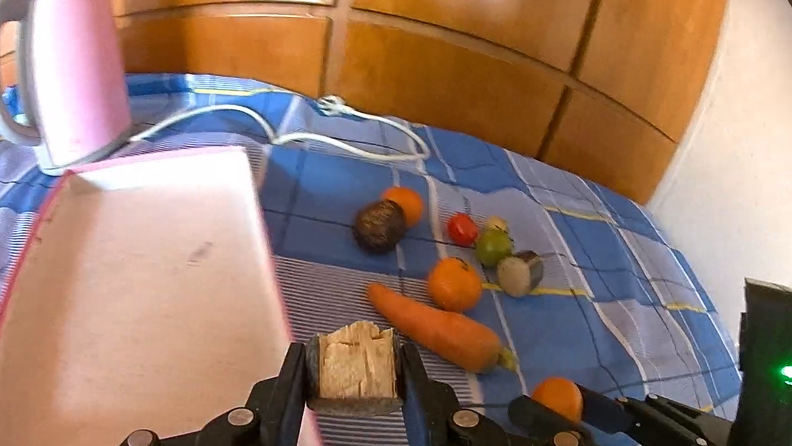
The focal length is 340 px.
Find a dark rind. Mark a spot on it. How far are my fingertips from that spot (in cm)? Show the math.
Where the fingertips would meet: pixel (349, 351), depth ≈ 13.1 cm
Dark rind: pixel (356, 369), depth ≈ 10.3 cm
Ahead = object depth - fingertip depth = 10.3 - 13.1 = -2.8 cm
Right of the fingertips ≈ 0.2 cm
Down from the fingertips ≈ -0.1 cm
Total distance = √(ahead² + right² + down²) = √((-2.8)² + 0.2² + (-0.1)²) = 2.8 cm
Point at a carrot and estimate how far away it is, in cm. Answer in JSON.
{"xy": [437, 329], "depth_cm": 19.5}
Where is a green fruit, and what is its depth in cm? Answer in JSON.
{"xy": [492, 246], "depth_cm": 26.6}
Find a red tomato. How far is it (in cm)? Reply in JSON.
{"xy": [462, 228], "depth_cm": 28.4}
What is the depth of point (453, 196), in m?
0.335
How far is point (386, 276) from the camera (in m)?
0.248
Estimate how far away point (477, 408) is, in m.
0.177
